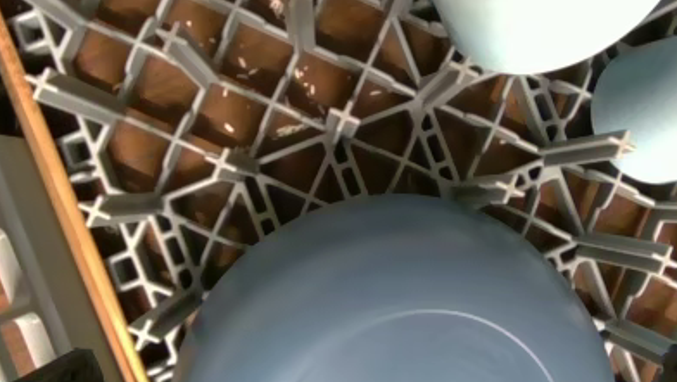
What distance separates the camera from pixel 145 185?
0.312 metres

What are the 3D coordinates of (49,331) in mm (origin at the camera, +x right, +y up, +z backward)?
(-128, -62, -254)

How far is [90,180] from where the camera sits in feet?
1.003

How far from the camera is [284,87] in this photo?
308 mm

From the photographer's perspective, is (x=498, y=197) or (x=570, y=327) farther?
(x=498, y=197)

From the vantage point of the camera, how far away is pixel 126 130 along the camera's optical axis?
0.311 meters

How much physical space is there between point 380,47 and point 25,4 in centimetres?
18.9

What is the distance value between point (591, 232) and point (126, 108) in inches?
10.33

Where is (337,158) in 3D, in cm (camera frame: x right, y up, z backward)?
(0.0, 1.8, -30.8)

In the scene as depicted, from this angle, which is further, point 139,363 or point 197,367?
point 139,363

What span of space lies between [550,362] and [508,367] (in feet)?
0.057

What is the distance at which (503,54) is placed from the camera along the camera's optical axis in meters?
0.249

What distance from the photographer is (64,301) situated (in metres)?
0.270

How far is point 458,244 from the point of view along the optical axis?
22.1cm

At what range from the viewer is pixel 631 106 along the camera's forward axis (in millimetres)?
265

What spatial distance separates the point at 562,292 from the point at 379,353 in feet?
0.269

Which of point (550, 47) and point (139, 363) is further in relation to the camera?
point (139, 363)
